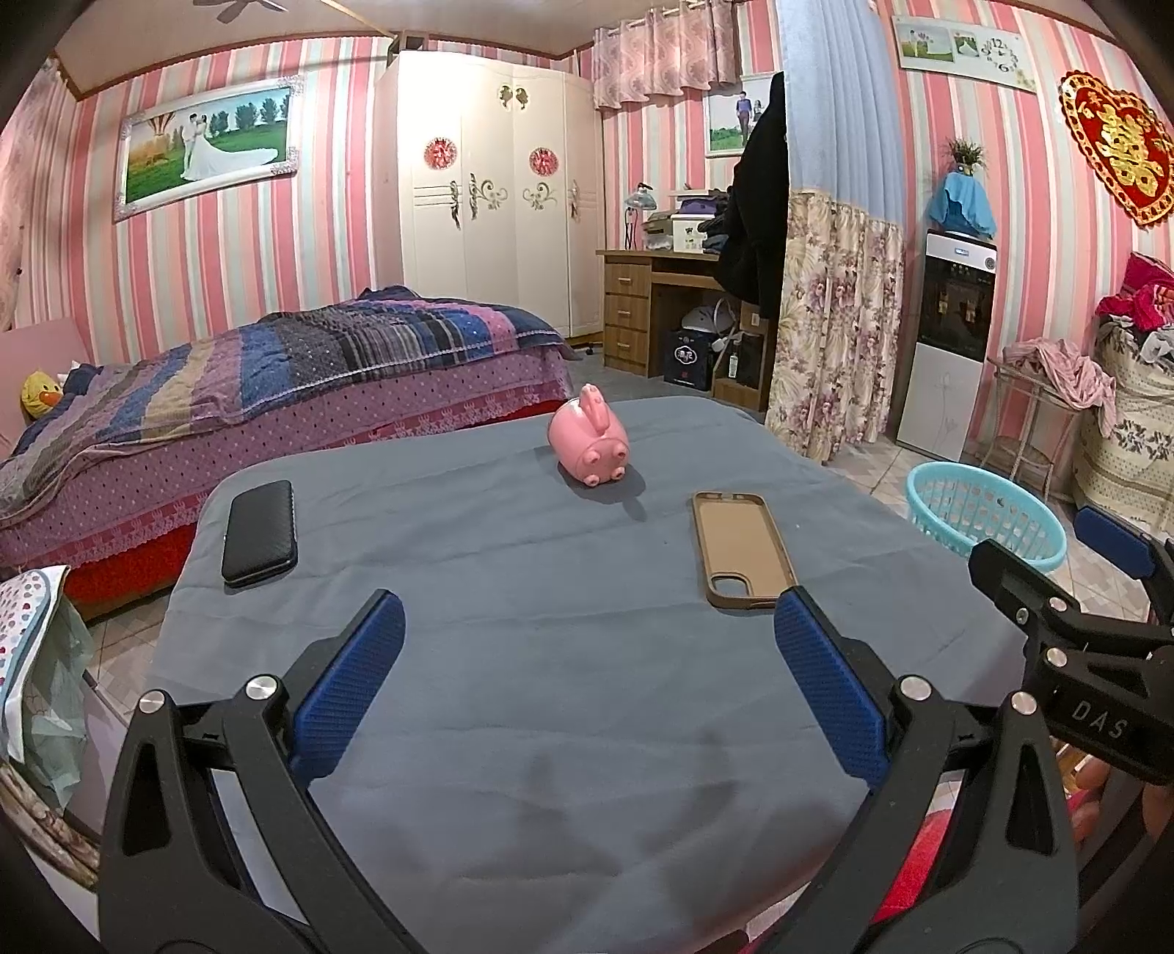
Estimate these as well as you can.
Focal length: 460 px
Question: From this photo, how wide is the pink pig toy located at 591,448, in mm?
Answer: 76 millimeters

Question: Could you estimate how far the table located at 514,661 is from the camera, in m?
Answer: 0.270 meters

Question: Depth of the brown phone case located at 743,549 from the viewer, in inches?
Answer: 14.5 inches

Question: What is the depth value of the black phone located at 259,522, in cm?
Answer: 36.6 centimeters

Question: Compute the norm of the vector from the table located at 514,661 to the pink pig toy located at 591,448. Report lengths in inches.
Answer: 9.1 inches

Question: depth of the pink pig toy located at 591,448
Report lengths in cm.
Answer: 44.4 centimeters

